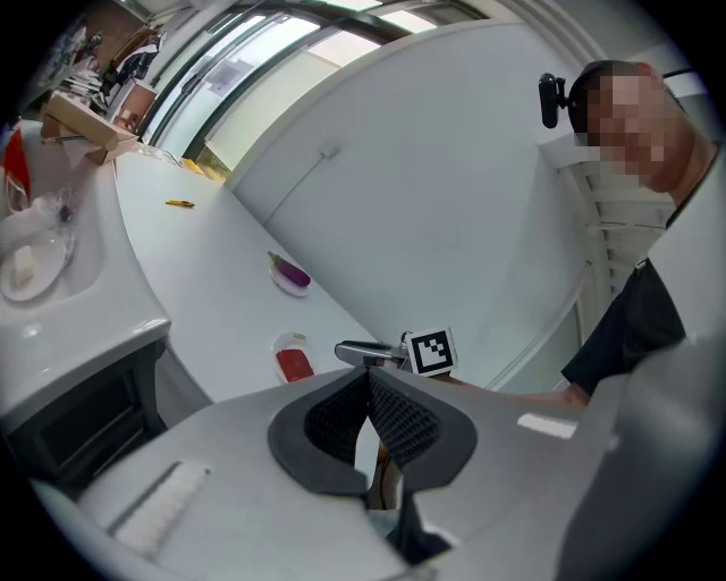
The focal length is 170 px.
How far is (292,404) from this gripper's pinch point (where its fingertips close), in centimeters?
6.2

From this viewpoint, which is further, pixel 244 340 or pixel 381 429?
pixel 244 340

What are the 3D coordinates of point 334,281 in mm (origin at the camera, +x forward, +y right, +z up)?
(868, -159, 23)

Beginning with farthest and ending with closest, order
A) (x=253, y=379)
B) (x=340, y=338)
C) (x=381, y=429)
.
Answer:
(x=340, y=338), (x=253, y=379), (x=381, y=429)

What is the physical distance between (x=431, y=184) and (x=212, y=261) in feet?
3.05

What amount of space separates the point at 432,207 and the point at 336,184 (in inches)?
19.16

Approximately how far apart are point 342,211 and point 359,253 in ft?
0.72

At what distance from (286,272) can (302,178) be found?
528mm

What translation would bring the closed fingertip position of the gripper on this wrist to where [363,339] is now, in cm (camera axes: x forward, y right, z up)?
(54.4, -1.4, -15.7)

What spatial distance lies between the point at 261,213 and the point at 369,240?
580mm

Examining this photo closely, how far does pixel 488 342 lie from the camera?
0.99 metres

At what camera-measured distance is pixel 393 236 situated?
815mm

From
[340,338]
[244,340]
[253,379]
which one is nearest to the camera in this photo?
[253,379]

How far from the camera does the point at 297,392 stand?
0.241ft

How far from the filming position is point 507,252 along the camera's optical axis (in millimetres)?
836

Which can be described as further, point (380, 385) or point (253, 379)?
point (253, 379)

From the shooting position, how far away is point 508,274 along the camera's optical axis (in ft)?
2.86

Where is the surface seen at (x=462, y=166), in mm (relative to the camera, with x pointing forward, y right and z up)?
(720, 510, 633)

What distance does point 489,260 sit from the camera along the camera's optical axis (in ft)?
2.78

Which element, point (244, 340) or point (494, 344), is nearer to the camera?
point (244, 340)

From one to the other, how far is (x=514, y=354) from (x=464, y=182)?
1.31 metres

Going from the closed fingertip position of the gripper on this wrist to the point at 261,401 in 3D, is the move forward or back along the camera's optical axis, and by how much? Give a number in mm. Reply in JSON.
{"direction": "back", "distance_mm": 48}

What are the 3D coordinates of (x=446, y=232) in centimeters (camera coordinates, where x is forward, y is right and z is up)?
(80.9, 41.6, 27.9)

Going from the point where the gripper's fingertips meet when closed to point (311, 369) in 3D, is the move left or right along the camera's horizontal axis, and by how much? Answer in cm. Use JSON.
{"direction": "left", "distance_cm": 11.5}

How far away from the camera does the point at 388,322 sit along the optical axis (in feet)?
3.05

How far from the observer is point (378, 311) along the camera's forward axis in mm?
912

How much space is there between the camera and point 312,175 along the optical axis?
0.74 metres
